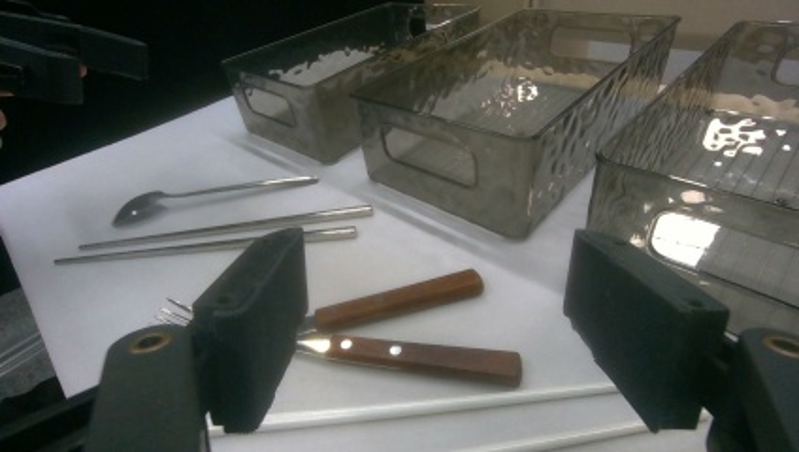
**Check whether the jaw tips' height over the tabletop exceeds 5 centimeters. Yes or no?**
yes

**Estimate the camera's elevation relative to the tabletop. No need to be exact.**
approx. 19 centimeters

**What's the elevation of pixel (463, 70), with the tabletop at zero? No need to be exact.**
approx. 5 centimeters

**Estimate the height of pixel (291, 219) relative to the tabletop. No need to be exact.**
approx. 0 centimeters

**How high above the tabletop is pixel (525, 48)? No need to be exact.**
approx. 4 centimeters

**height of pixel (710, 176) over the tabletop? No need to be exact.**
approx. 0 centimeters

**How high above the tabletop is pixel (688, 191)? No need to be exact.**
approx. 7 centimeters

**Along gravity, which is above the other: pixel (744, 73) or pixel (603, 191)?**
pixel (603, 191)

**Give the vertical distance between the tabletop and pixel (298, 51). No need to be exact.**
approx. 6 centimeters

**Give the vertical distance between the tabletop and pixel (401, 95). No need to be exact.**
approx. 5 centimeters

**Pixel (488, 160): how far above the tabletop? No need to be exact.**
approx. 6 centimeters

